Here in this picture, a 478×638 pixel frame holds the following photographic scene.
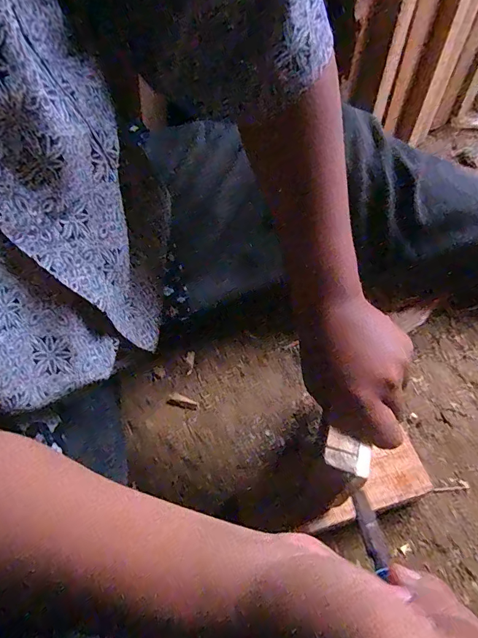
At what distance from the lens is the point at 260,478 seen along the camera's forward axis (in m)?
0.457

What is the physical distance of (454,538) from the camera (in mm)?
416

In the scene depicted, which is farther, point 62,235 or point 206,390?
point 206,390

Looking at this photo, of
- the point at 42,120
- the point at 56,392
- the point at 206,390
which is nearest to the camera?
the point at 42,120

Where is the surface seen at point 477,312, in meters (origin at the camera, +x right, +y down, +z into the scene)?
(0.342, -0.008, 0.562)

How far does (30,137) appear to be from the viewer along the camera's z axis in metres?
0.207

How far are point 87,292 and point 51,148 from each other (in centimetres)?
10.4

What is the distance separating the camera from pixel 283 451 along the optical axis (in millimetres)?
472

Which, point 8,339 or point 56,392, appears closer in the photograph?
point 8,339

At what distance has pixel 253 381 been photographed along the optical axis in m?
0.532

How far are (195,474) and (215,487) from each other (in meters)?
0.028

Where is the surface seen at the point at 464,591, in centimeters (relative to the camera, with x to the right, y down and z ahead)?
(22.5, 27.2, 38.6)

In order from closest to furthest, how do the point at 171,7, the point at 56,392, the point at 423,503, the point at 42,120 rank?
the point at 42,120 → the point at 171,7 → the point at 56,392 → the point at 423,503

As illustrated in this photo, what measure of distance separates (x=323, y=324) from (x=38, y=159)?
0.238 metres

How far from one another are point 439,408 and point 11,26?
1.751 feet

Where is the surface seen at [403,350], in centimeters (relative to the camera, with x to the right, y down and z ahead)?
(13.5, 2.7, 32.3)

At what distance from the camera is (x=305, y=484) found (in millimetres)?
448

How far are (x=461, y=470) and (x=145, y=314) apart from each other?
15.70 inches

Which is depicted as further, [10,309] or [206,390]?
[206,390]

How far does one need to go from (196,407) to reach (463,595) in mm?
346

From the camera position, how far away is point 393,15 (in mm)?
553

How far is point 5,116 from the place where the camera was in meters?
0.195

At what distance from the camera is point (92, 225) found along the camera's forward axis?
0.936 ft
